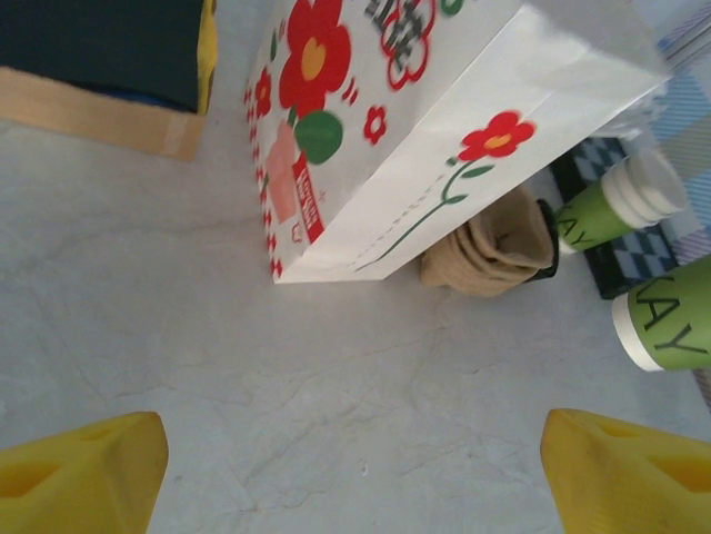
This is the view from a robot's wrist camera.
Q1. Alignment to the white paper bag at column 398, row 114, two components please: lateral and vertical. Answer in cm. Leave out the unit. Positive means right and down.
A1. [+2.4, -4.6]

Q2. Find the depth of the white paper bag. Answer in cm. Leave out the unit.
A2. 22.0

Q3. which way to nudge the arm for the lidless green cup at column 662, row 317, left or right
A3. right

Q4. the depth at the lidless green cup at column 662, row 317 in cm? Leave out the unit.
A4. 29.9

